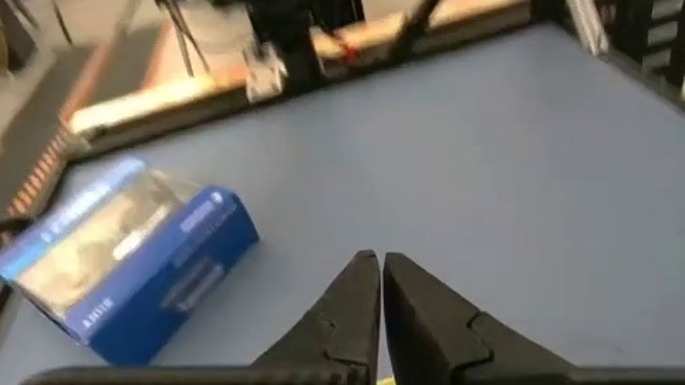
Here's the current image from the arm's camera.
Input: So is point (586, 347) further from the camera than 0.16 m, would you say? (yes/no)
Output: yes
Input: Judging from the image, how far is point (98, 350) from point (653, 257)? Use a full sentence.
Output: From point (98, 350) to point (653, 257) it is 0.442 m.
Input: how far is it point (175, 195) to point (586, 347)
Use a full sentence.
Output: The distance of point (175, 195) from point (586, 347) is about 0.396 m.
